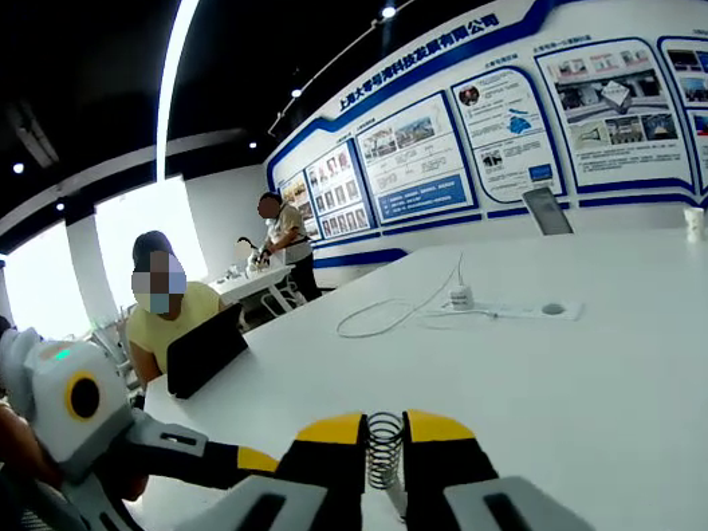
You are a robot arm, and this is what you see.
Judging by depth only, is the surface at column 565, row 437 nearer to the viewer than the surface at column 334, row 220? yep
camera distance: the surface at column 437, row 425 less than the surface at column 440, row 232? yep
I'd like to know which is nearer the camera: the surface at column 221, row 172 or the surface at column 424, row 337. the surface at column 424, row 337
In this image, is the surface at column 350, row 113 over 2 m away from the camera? yep
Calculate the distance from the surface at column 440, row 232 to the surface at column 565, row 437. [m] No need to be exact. 2.5 m
